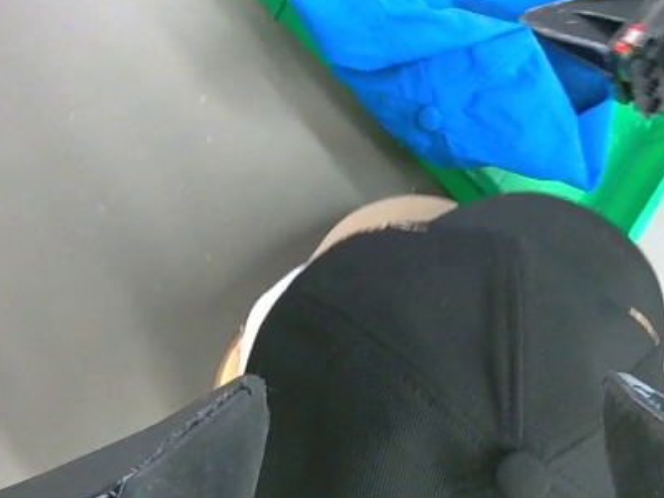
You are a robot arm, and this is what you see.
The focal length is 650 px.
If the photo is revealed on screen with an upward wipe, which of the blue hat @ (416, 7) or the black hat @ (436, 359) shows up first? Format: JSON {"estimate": "the black hat"}
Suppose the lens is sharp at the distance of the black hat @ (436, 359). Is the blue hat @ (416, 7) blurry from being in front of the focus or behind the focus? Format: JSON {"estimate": "behind the focus"}
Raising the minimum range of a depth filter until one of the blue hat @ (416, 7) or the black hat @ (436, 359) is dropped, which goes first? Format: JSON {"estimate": "the black hat"}
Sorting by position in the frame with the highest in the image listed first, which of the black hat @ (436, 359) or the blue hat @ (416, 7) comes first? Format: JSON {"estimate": "the blue hat"}
